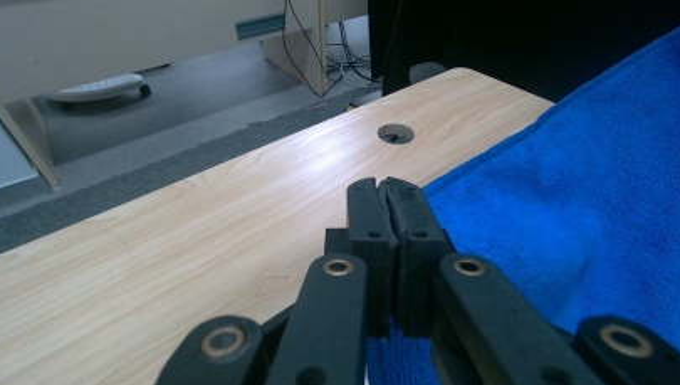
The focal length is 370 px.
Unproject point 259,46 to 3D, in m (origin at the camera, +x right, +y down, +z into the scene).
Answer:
(-0.487, -0.884, 2.191)

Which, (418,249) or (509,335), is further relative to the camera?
(418,249)

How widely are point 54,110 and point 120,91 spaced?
31.8 centimetres

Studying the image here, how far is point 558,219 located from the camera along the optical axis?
0.629ft

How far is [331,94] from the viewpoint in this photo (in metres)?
1.745

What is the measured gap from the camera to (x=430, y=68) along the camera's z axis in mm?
1758

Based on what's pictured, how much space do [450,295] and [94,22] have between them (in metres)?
1.413

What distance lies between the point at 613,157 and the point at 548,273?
0.084 metres

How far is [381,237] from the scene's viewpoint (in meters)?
0.083

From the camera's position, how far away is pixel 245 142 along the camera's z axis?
58.01 inches

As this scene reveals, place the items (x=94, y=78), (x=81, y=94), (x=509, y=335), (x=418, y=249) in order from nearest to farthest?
(x=509, y=335)
(x=418, y=249)
(x=94, y=78)
(x=81, y=94)

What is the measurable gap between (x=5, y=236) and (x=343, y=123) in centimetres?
121.9

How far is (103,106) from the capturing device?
1.675 metres

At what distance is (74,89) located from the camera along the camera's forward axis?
155.4 cm

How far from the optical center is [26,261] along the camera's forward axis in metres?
0.334

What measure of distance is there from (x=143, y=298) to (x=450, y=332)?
0.307 meters

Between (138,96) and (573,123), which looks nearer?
(573,123)

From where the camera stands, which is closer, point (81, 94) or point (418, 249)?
point (418, 249)

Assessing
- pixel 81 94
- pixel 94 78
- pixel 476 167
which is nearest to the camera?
pixel 476 167

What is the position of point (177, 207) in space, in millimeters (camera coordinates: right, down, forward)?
(-172, 16, 385)

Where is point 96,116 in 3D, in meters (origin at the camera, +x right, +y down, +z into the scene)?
(-1.083, -0.336, 1.614)

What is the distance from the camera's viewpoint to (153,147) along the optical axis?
1450mm

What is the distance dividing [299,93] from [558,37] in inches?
42.78
